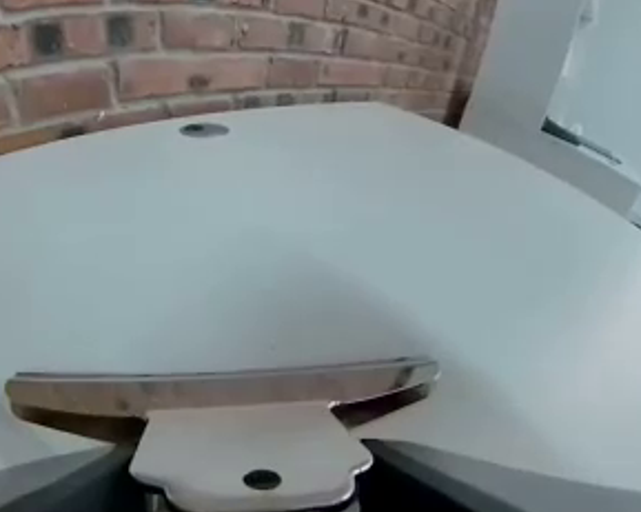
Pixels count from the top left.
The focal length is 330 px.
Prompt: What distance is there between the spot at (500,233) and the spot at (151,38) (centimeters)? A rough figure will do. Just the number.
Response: 43

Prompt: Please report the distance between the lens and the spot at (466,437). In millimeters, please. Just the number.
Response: 131

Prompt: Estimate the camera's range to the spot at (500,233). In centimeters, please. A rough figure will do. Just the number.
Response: 30

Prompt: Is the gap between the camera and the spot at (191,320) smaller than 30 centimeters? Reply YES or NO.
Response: YES

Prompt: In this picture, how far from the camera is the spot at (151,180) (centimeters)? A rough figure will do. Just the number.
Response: 25

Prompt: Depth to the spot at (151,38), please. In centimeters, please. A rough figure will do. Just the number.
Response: 33

